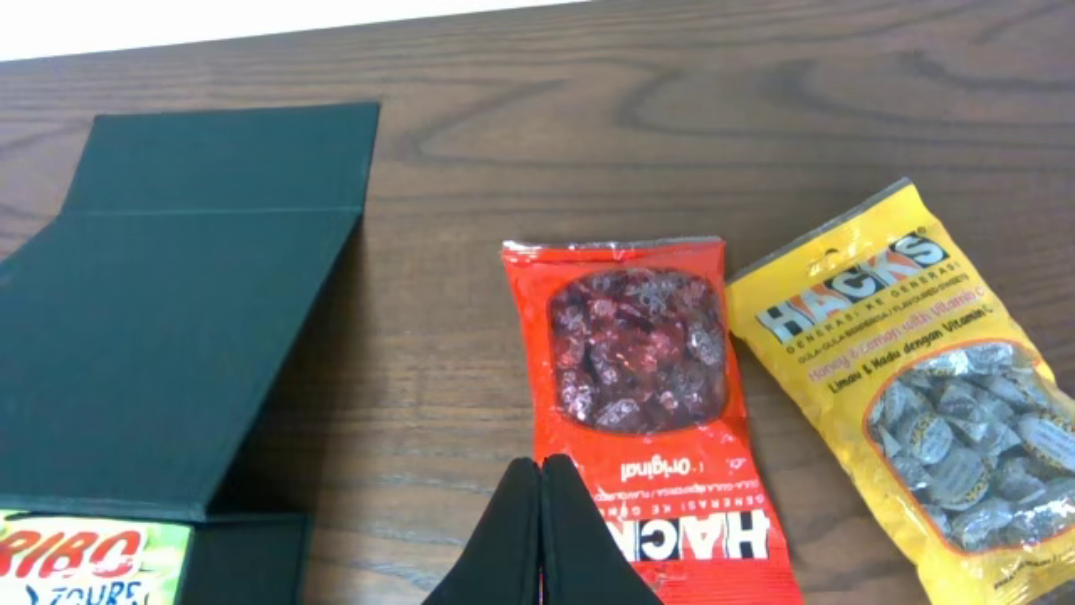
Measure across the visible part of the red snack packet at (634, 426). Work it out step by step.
Actual size ≈ 9.5 cm
Opposite edges: (535, 448), (743, 402)
Size in pixels = √((743 - 535)² + (448 - 402)²) = 213 px
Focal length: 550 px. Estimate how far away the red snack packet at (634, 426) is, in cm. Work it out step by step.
Distance = focal length × actual size / size in pixels = 550 × 9.5 / 213 = 24.5 cm
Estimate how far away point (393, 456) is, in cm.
26.8
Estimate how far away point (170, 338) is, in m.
0.253
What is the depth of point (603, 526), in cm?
6.8
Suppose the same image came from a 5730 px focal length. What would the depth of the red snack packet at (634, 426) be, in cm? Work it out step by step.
Distance = focal length × actual size / size in pixels = 5730 × 9.5 / 213 = 255.6 cm
